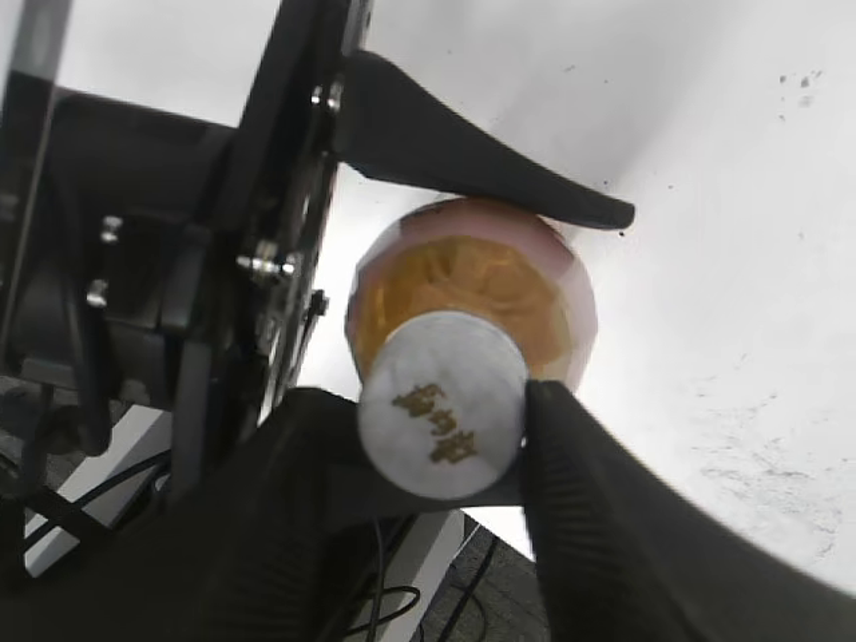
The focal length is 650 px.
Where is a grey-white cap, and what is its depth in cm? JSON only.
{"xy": [444, 388], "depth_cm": 10.8}
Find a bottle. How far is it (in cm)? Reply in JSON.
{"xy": [471, 304], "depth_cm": 14.1}
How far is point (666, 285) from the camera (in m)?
0.31
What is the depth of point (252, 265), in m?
0.13
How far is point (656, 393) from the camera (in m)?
0.32
